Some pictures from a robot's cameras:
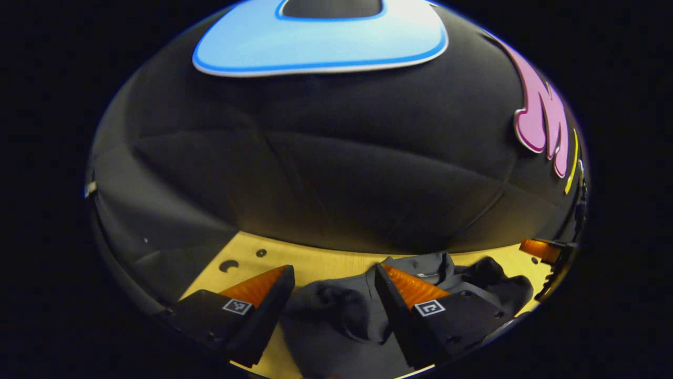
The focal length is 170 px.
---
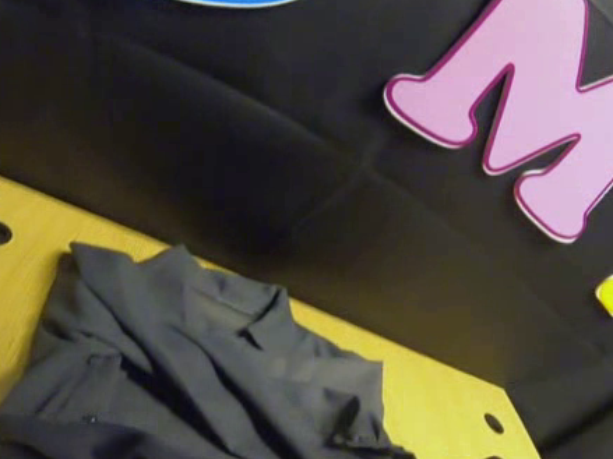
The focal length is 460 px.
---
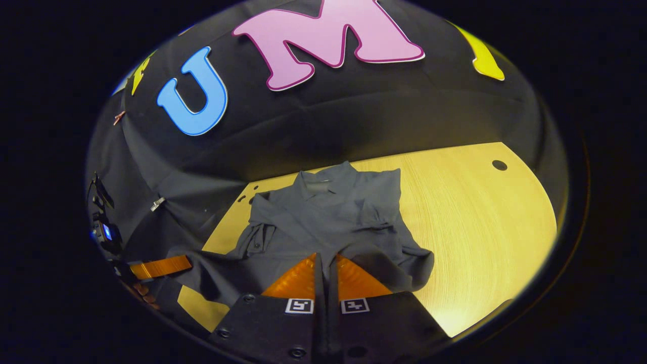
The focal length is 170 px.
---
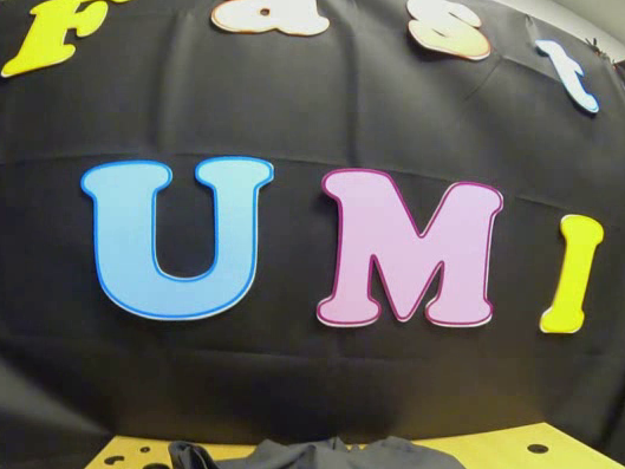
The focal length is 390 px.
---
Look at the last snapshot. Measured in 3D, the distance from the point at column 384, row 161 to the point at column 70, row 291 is 64.0 cm.
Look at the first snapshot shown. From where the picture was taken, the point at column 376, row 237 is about 27.7 cm away.
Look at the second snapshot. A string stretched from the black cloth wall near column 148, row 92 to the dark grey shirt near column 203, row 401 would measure 34.4 cm.
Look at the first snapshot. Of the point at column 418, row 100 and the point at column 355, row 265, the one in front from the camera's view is the point at column 418, row 100.
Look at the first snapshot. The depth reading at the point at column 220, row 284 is 21.7 cm.
